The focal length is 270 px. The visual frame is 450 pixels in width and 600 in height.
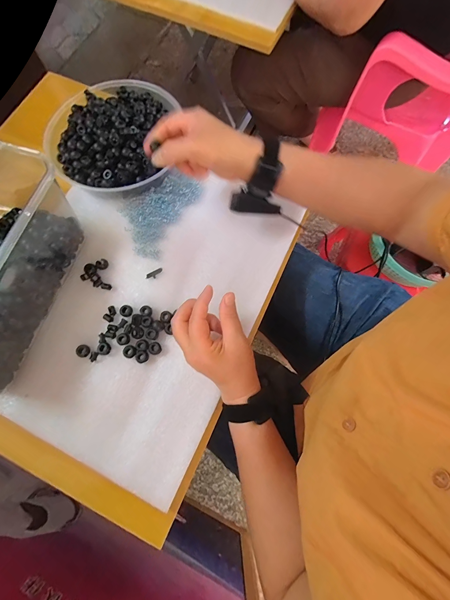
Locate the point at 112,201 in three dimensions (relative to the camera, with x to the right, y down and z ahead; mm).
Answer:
(-184, -160, 444)

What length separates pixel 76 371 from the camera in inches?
14.82

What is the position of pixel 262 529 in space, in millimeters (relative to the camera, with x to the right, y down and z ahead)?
(42, 257, 305)

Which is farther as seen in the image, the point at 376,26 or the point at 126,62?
the point at 126,62

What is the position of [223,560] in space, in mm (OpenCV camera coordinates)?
(-3, 603, 629)

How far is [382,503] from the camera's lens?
0.199 m

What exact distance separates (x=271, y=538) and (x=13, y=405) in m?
0.362

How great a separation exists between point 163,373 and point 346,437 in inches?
9.26

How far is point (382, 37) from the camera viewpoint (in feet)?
1.807

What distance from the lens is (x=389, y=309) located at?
0.436m

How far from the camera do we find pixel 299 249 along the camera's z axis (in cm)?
50.0

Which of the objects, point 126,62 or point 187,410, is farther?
point 126,62

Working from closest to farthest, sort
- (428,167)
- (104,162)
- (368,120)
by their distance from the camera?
(104,162) < (368,120) < (428,167)

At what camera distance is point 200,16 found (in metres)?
0.578

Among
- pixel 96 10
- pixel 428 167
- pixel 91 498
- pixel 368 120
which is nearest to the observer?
pixel 91 498

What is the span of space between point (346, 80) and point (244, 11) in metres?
0.344

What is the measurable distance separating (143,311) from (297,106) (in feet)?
2.446

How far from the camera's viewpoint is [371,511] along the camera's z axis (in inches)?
7.71

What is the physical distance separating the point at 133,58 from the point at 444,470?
5.645ft

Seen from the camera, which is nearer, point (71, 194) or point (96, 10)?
point (71, 194)

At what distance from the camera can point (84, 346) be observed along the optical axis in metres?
0.378

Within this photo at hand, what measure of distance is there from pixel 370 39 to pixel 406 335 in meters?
0.669

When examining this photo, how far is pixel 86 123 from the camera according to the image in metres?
0.424
